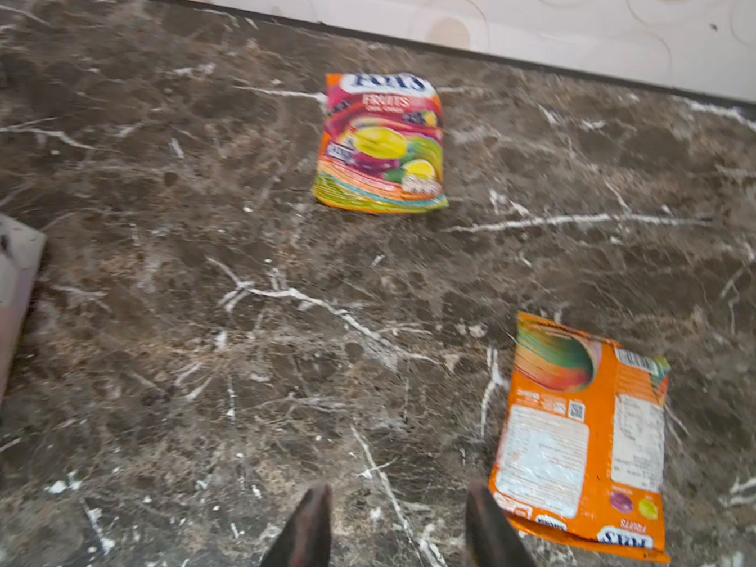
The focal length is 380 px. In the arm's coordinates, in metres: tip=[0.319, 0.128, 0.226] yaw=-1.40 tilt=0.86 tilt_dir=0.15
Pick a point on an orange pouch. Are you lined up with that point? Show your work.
Orange pouch: at (579, 461)
Where the gripper would land if lowered vertically: (386, 474)
Offset right in the picture ~ 0.138 m
Offset up in the picture ~ 0.008 m
Picture right, in the arm's axes = (cos(yaw), sin(yaw)) = (cos(-1.40), sin(-1.40)) = (0.170, -0.985)
Picture up, in the arm's axes = (-sin(yaw), cos(yaw)) = (0.985, 0.170)
Move = offset right * picture right + offset up * picture up = 0.138 * (0.170, -0.985) + 0.008 * (0.985, 0.170) = (0.031, -0.135) m
New position = tip + move = (0.319, 0.128) + (0.031, -0.135) = (0.350, -0.007) m
Distance to move = sqrt(0.031**2 + (-0.135)**2) = 0.139 m
Lined up (within 0.02 m)? 0.139 >= 0.02, so no
